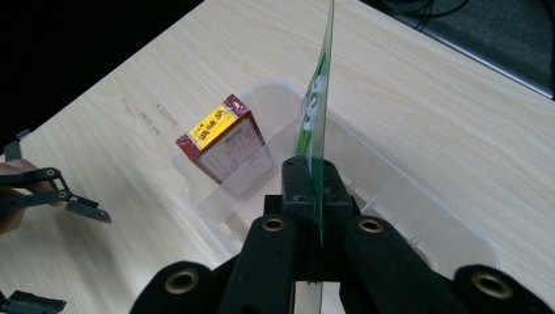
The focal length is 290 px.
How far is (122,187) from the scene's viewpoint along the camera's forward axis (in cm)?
35.6

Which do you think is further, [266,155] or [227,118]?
[266,155]

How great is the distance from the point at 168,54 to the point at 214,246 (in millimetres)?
304

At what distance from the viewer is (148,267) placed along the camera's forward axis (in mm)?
309

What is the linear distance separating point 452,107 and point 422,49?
92 millimetres

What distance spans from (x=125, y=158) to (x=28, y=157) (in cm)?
15.9

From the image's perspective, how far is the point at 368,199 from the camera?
286 mm

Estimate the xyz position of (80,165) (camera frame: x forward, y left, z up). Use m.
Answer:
(0.382, 0.266, -0.011)

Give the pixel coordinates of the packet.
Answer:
[318,98]

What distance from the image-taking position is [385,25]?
388mm

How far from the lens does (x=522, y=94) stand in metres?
0.32

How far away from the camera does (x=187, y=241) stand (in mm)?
314

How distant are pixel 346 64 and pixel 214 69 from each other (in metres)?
0.18

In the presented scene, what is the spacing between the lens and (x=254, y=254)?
2.38 inches

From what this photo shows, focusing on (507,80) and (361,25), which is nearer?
(507,80)

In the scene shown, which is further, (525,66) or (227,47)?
(525,66)

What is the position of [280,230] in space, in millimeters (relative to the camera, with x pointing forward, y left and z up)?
(68, -1, -18)

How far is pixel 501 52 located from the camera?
3.706ft
